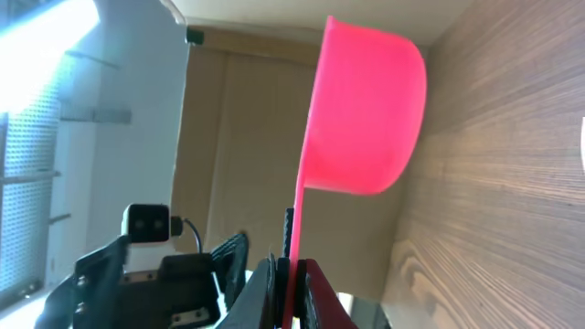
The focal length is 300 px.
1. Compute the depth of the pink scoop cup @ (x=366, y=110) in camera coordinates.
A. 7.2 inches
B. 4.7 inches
B.
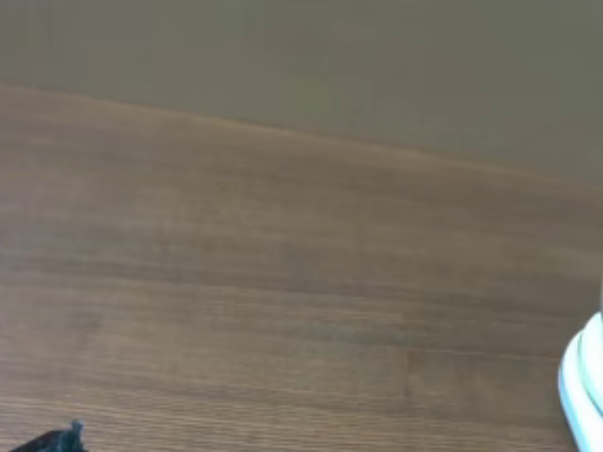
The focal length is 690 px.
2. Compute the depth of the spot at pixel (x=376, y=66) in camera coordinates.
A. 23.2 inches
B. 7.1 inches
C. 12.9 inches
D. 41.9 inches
A.
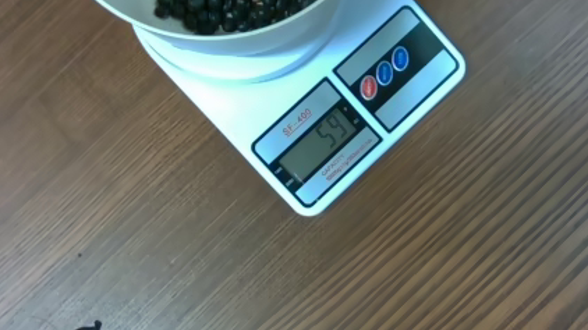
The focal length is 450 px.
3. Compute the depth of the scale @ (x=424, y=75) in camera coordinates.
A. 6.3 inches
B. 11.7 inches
B.
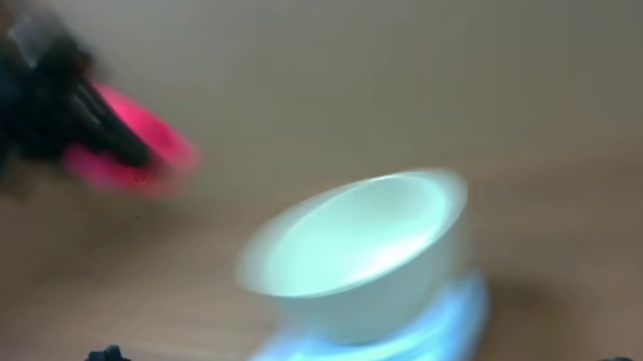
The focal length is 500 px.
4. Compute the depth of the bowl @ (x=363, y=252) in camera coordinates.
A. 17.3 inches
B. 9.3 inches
A.
